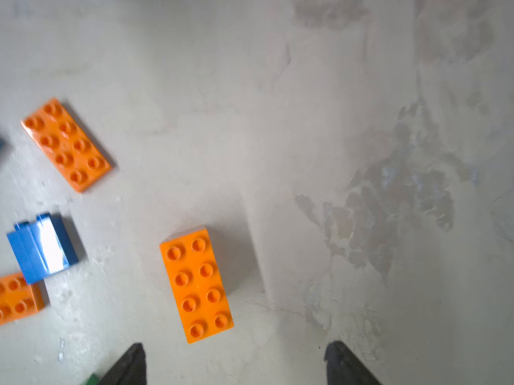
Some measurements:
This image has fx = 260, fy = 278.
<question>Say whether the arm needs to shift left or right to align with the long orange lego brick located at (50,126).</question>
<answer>left</answer>
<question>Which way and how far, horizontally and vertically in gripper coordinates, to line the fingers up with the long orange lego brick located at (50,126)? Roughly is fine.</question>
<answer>left: 0.15 meters, then up: 0.05 meters</answer>
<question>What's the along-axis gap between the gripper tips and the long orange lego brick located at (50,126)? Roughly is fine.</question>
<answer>0.15 meters</answer>
